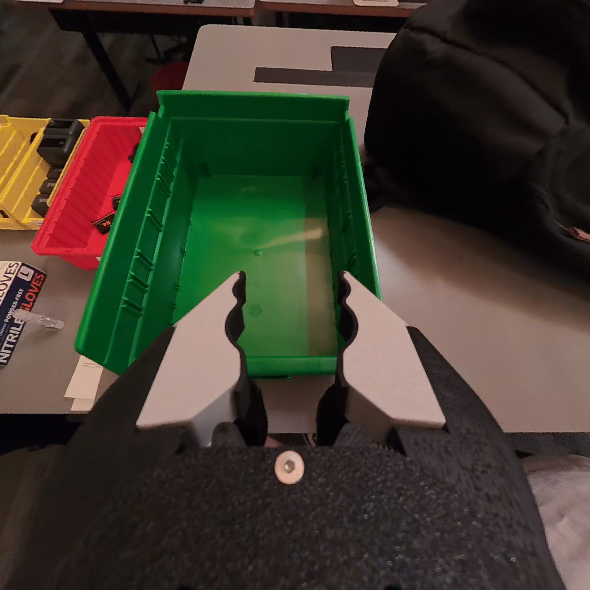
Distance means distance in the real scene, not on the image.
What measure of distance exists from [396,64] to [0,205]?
80.8 cm

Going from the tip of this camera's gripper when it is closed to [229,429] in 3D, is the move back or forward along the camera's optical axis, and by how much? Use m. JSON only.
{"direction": "back", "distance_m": 0.093}

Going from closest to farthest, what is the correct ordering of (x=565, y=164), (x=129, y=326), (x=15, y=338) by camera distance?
(x=129, y=326)
(x=565, y=164)
(x=15, y=338)

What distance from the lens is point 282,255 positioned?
12.19 inches

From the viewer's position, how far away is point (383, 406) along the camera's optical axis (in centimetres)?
6.5

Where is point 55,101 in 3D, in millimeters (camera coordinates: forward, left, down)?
(1951, 1890, -1522)

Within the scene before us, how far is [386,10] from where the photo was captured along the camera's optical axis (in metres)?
1.239

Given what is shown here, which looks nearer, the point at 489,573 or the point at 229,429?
the point at 489,573

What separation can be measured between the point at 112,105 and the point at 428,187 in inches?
104.49

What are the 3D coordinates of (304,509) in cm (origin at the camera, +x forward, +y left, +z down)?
(4.4, -0.2, 3.8)

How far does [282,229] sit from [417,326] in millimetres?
203

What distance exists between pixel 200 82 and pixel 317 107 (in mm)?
304

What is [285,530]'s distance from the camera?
1.65 inches

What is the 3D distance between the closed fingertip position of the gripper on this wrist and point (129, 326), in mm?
158

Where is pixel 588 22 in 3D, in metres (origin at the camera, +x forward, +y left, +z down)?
(0.191, -0.226, -0.211)

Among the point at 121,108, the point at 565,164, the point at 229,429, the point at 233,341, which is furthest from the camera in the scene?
the point at 121,108

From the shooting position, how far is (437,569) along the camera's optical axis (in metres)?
0.038

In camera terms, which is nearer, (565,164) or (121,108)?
(565,164)

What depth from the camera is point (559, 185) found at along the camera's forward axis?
10.66 inches

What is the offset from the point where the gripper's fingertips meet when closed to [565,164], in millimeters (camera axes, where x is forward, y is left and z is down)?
(99, -275, -118)

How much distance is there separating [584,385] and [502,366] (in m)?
0.084

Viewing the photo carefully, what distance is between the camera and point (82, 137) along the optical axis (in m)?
0.634

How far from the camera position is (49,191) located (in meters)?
0.603

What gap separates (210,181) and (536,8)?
359 millimetres

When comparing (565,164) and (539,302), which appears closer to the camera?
(565,164)

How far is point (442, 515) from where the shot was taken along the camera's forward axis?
0.143ft

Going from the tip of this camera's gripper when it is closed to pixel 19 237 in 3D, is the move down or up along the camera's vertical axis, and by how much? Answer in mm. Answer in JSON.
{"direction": "up", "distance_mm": 127}
